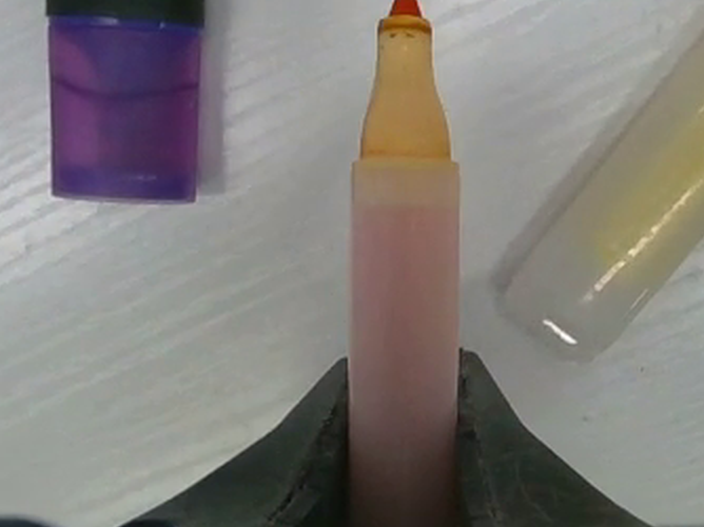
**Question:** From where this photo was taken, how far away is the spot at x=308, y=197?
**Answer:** 16.6 cm.

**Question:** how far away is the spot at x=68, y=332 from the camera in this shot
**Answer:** 17.6 cm.

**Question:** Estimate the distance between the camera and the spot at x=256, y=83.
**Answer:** 16.3 cm.

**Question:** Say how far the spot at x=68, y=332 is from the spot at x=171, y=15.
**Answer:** 6.9 cm.

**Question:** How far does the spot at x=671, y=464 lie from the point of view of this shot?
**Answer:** 17.0 cm.

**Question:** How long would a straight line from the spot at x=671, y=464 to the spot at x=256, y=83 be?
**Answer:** 11.6 cm.

